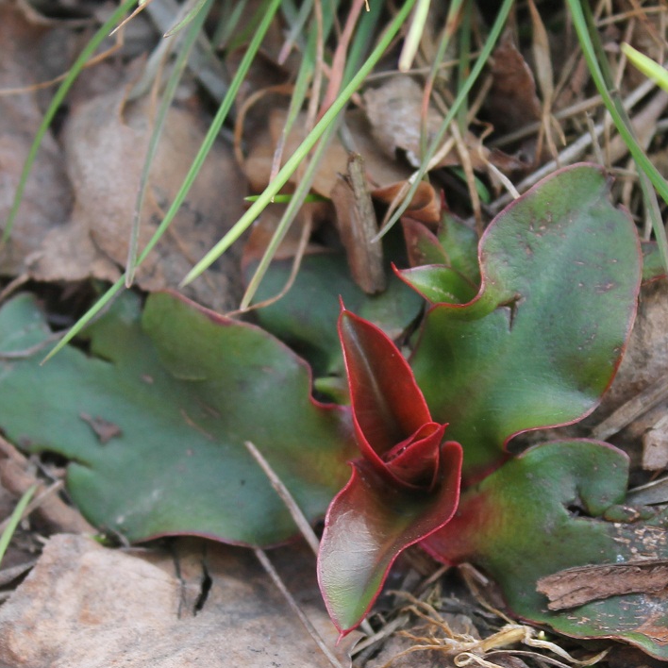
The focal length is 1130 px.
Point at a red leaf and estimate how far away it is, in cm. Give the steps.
Position in the image: (378, 532)
Opposite edges: (325, 601), (454, 442)
Size in pixels = sqrt((454 - 325)^2 + (601 - 442)^2) = 205 px
Physical size: about 3.1 cm
Depth = focal length * physical size / size in pixels = 1130 * 3.1 / 205 = 17.1 cm
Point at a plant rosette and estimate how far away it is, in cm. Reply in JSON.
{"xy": [425, 428], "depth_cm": 17.5}
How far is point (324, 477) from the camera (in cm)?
19.1
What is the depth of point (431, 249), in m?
0.190
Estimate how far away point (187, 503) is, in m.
0.193
